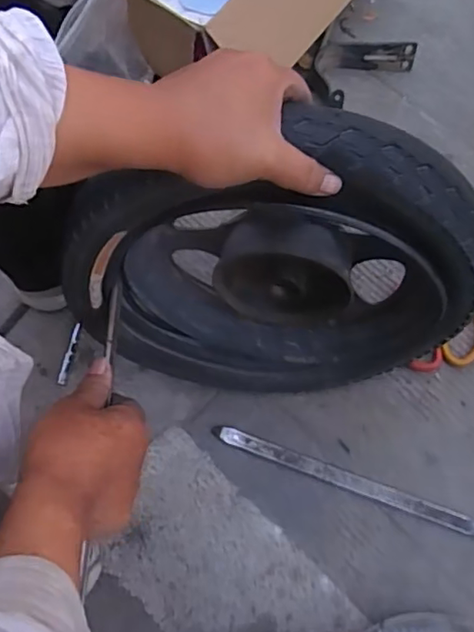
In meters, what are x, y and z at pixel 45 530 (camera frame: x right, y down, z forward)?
(-0.100, 0.112, 0.318)

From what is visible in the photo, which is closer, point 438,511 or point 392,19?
point 438,511

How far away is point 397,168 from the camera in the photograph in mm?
370

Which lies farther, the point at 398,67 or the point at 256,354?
the point at 398,67

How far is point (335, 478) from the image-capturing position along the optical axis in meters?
0.624

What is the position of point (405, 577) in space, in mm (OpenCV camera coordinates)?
(168, 261, 594)

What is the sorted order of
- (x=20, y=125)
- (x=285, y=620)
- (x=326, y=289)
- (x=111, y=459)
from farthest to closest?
(x=285, y=620) > (x=326, y=289) > (x=111, y=459) > (x=20, y=125)

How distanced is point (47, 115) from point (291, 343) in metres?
0.398

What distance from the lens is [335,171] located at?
37.0 cm

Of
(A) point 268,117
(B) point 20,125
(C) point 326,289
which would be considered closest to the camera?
(B) point 20,125

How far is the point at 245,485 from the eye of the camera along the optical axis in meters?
0.633

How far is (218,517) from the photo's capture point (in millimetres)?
628

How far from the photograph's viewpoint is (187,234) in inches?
20.28

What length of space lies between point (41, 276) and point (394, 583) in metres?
0.484

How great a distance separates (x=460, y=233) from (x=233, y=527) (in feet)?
1.270

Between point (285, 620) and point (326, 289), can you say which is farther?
point (285, 620)

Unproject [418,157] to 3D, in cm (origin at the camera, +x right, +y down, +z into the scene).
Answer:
(11.5, -10.0, 37.3)

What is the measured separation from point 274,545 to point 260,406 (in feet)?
0.469

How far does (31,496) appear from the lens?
0.339 metres

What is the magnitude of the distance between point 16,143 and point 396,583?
538mm

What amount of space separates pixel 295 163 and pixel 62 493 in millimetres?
233

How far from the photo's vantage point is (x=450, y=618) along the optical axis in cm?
52.9

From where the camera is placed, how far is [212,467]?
64.2 cm
